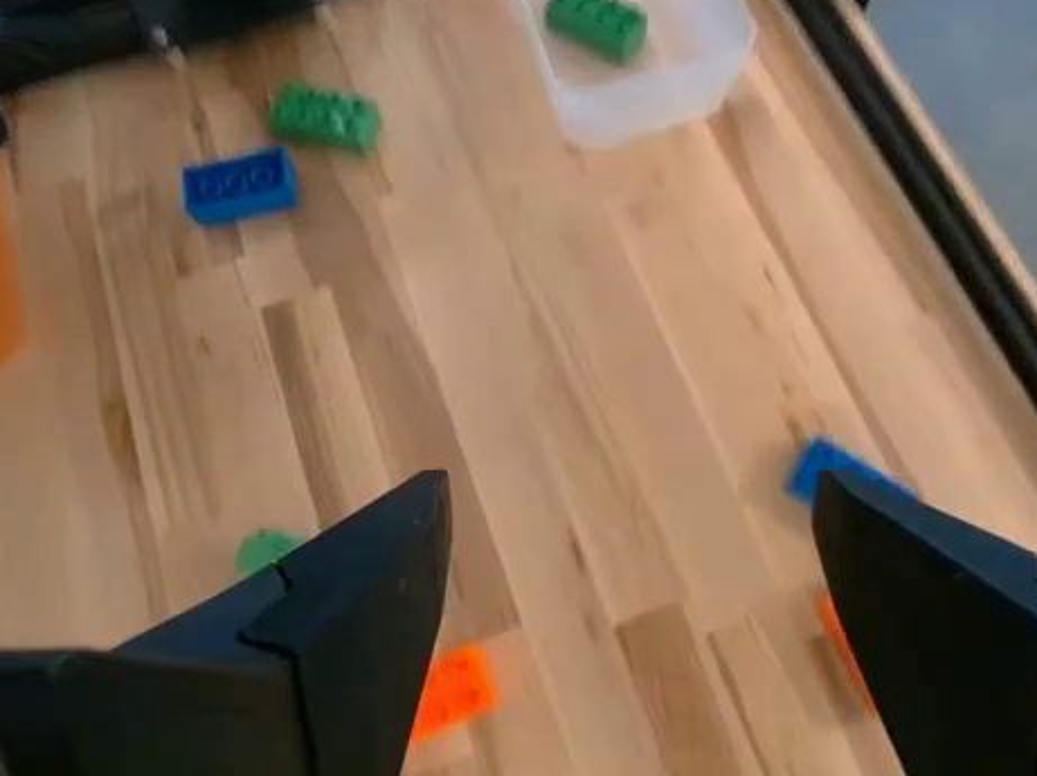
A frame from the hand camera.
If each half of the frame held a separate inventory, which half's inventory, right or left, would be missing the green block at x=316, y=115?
Right.

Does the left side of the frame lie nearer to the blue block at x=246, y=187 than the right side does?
Yes.

